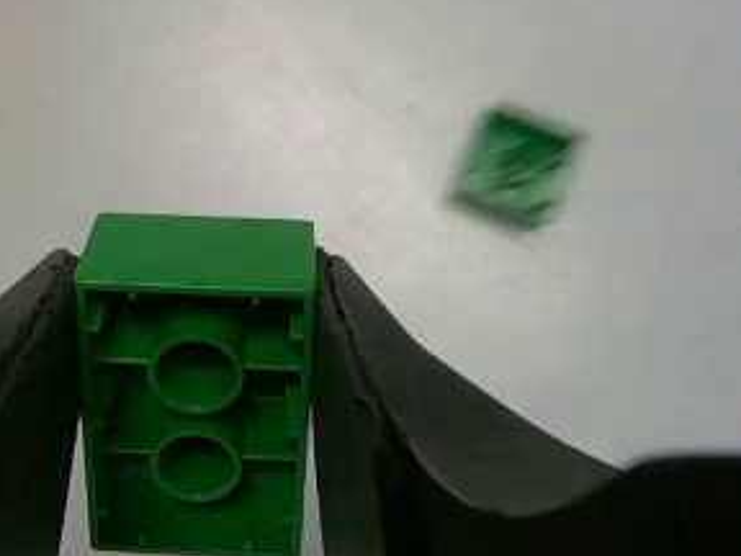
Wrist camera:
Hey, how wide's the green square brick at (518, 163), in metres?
About 0.032m
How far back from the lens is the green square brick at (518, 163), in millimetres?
About 334mm
